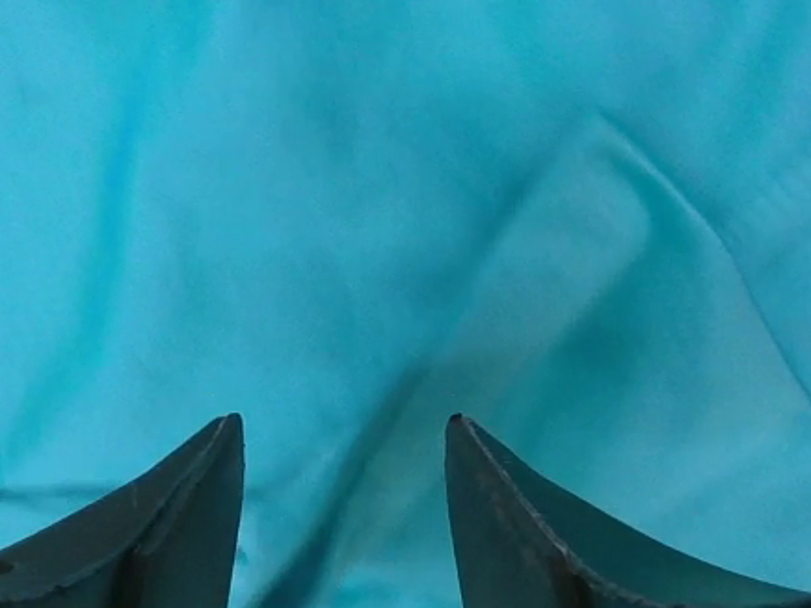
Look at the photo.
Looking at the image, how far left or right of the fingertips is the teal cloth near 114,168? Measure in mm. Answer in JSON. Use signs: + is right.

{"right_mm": -64}

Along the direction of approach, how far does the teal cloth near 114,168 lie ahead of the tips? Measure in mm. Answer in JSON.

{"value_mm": 87}

